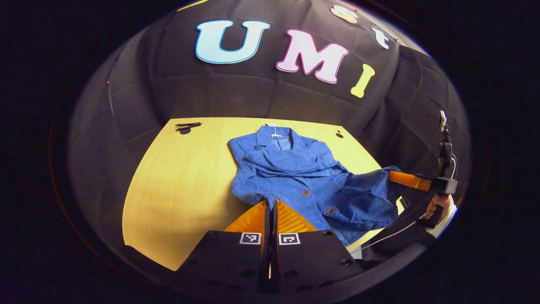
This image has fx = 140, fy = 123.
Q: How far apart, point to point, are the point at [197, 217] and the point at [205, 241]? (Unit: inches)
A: Around 11.3 inches, point to point.
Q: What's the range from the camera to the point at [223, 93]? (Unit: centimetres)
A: Estimated at 54.4 centimetres.
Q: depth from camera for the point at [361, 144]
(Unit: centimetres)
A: The camera is 108.5 centimetres from the point at [361, 144].
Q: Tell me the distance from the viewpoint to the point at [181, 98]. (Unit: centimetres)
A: Looks like 48.6 centimetres.
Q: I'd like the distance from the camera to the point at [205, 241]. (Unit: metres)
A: It's about 0.062 metres away.
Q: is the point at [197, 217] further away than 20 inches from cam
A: No.
